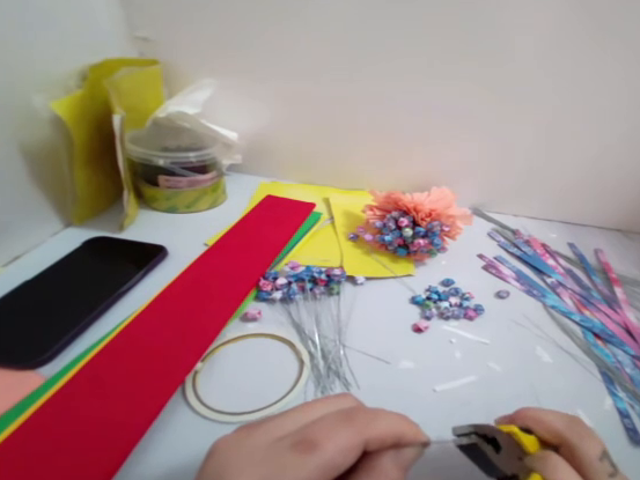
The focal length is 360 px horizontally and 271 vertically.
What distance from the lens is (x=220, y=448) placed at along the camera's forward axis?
5.99 inches

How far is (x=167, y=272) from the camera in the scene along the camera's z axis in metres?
0.41

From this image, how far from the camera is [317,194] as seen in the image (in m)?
0.53

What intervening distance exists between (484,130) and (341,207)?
0.29 meters

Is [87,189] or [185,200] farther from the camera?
[185,200]

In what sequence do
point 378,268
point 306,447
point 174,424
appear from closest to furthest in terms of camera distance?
point 306,447 → point 174,424 → point 378,268

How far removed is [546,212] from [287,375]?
488 millimetres

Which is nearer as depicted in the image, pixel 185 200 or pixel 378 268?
pixel 378 268

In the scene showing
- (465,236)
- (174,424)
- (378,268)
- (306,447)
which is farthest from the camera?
(465,236)

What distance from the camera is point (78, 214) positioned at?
44.5 cm

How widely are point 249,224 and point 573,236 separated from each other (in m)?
0.47

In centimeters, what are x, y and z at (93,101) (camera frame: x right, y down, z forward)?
(-19.0, -16.2, 36.9)

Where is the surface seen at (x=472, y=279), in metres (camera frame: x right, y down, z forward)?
(0.180, 0.064, 0.408)

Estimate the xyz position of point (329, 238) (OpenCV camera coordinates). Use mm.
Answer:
(14, -3, 452)

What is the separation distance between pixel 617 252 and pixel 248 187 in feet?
1.85

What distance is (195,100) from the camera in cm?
47.5

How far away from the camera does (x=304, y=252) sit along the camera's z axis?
16.92 inches

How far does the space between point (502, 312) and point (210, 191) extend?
1.292ft

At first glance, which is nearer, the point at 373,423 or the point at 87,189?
the point at 373,423

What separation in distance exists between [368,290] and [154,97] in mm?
370

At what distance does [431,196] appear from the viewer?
0.47 meters

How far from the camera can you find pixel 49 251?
43.0 centimetres

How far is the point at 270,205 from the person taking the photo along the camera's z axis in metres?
0.49
